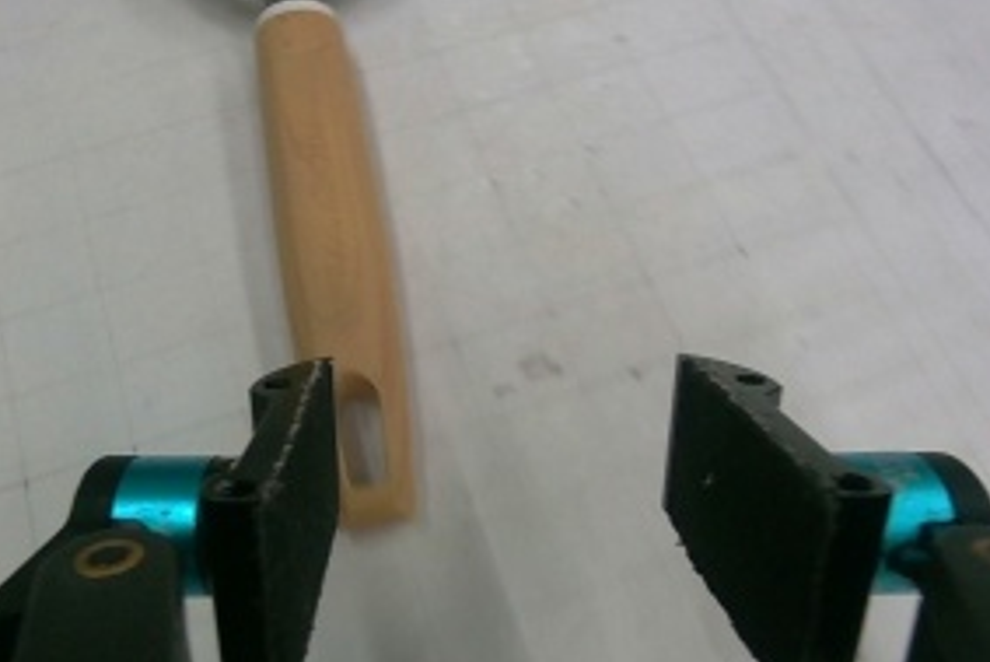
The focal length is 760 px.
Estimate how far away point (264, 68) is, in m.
0.176
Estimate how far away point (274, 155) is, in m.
0.169
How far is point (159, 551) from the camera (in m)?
0.068
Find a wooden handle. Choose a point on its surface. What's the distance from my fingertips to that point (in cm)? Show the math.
Where the fingertips would meet: at (485, 432), depth ≈ 11.2 cm
Wooden handle: at (334, 246), depth ≈ 15.8 cm
Ahead = object depth − fingertip depth = 15.8 − 11.2 = 4.6 cm
Right of the fingertips ≈ -2.8 cm
Down from the fingertips ≈ -3.6 cm
Distance = √(ahead² + right² + down²) = √(4.6² + (-2.8)² + (-3.6)²) = 6.5 cm
